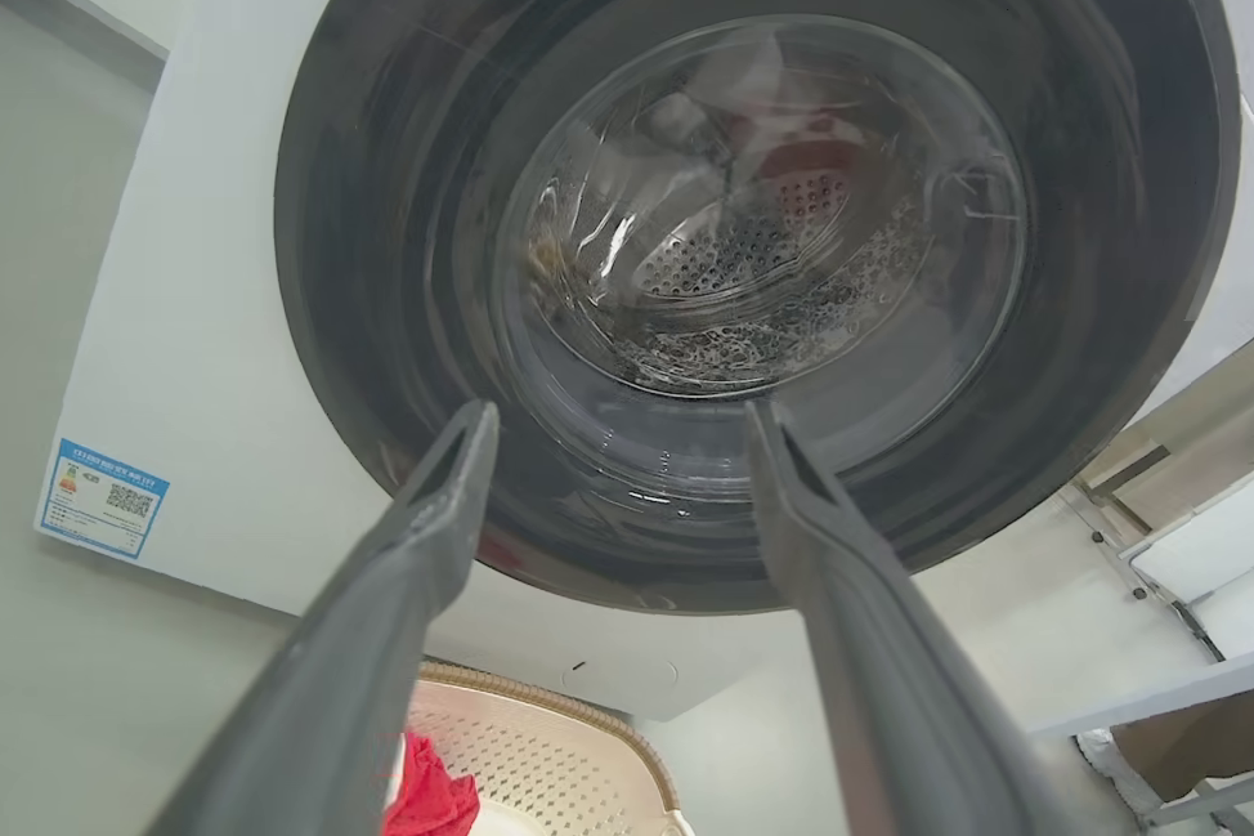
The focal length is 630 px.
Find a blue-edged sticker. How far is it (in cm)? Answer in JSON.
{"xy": [107, 496], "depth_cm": 46.2}
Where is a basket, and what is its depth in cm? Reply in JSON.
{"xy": [565, 767], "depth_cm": 53.5}
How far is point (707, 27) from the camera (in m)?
0.274
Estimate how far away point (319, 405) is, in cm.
38.2
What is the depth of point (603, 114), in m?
0.306
